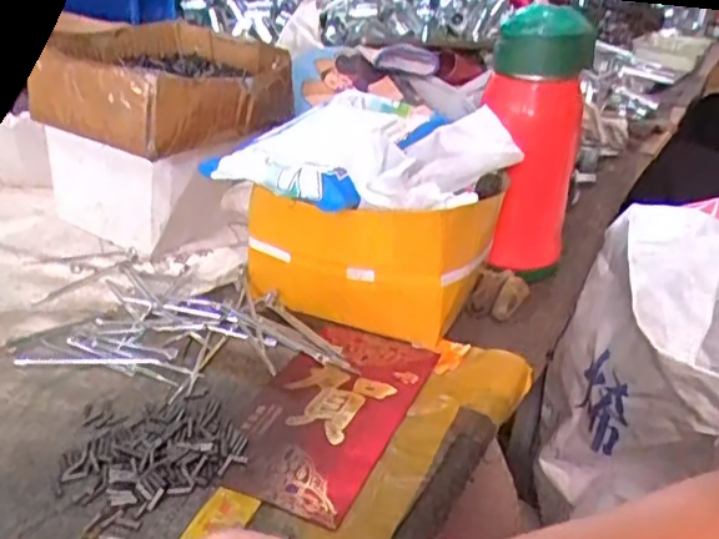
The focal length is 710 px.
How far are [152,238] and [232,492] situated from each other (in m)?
0.27

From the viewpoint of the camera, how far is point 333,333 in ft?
1.63

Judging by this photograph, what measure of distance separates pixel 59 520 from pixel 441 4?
83.5 cm

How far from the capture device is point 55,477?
1.196 feet

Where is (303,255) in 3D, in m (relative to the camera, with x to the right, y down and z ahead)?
(-0.038, -0.010, 0.486)

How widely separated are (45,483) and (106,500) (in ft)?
0.12

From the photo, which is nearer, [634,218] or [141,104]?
[141,104]

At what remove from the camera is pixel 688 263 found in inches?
23.30

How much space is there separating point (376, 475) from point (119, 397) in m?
0.17

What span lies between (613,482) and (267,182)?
470 millimetres

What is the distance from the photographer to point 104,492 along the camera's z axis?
35.4cm

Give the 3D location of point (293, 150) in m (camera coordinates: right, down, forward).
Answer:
(-0.044, -0.080, 0.473)

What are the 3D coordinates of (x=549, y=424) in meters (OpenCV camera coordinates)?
(0.219, 0.179, 0.813)

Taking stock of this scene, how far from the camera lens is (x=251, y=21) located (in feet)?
2.95

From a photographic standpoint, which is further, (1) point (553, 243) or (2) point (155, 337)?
(1) point (553, 243)

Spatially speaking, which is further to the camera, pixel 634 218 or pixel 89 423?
pixel 634 218

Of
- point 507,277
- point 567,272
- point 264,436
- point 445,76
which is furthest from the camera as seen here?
point 445,76

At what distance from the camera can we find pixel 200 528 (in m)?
0.34

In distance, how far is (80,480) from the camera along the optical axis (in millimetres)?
362

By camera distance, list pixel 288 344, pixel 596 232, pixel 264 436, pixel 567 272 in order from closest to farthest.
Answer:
1. pixel 264 436
2. pixel 288 344
3. pixel 567 272
4. pixel 596 232

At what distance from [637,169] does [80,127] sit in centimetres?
62.1

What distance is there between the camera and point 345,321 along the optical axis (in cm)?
50.6

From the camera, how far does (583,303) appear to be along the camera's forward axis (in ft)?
2.27
